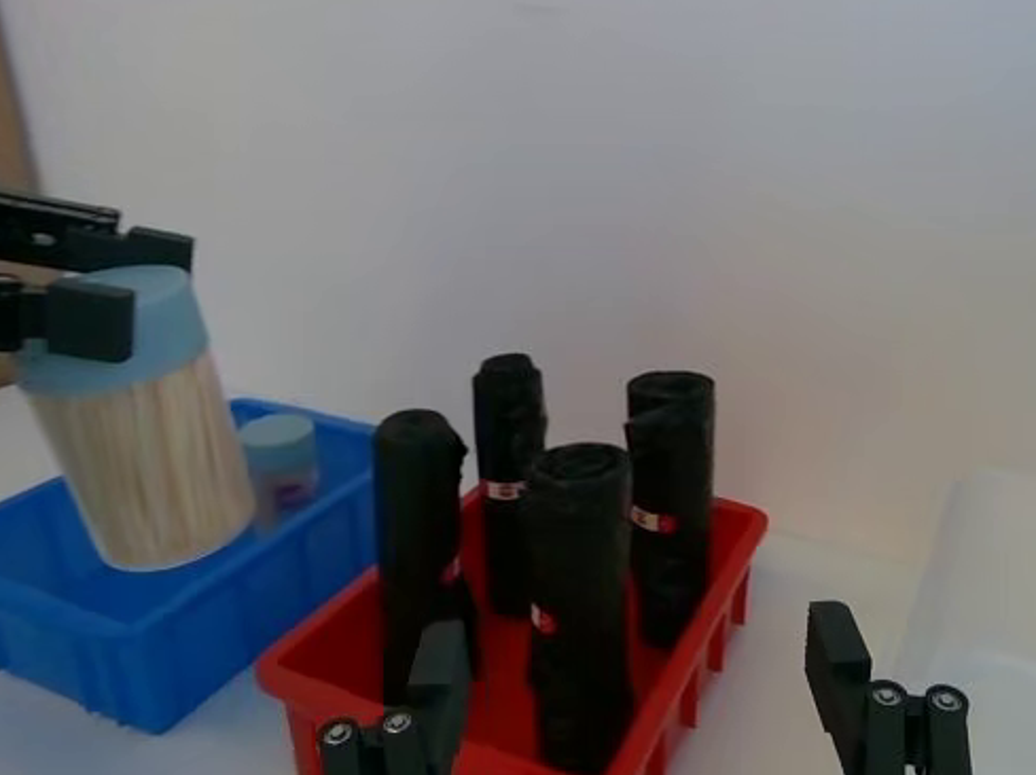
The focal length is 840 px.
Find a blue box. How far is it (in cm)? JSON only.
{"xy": [138, 646], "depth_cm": 39.1}
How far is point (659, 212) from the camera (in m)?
0.569
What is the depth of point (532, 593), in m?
0.368
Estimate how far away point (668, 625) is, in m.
0.467
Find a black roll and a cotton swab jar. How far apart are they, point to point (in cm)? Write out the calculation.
Black roll: pixel (670, 430), depth: about 42.3 cm
Cotton swab jar: pixel (138, 430), depth: about 22.7 cm
Gap in the image plane: about 15.8 cm
Depth gap = 42.3 - 22.7 = 19.6 cm
Straight-line distance = sqrt(gap in the image plane^2 + depth gap^2) = sqrt(15.8^2 + 19.6^2) = 25.2 cm
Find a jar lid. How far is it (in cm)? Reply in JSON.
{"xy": [278, 441], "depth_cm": 54.4}
